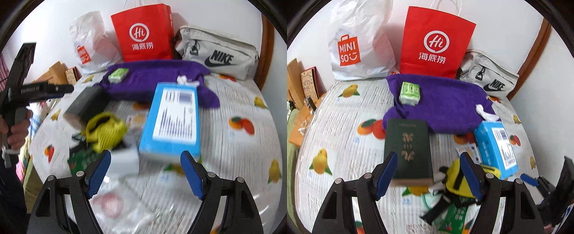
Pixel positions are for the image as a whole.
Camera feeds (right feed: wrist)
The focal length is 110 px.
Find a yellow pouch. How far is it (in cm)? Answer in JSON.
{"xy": [457, 178], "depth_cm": 17.8}
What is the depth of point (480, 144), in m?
0.273
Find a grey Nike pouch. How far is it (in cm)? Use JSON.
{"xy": [489, 79], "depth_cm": 39.7}
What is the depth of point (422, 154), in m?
0.174
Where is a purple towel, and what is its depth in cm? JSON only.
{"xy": [445, 104], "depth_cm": 34.2}
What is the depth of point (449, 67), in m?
0.376
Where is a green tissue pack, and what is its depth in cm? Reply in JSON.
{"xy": [409, 93], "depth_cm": 28.9}
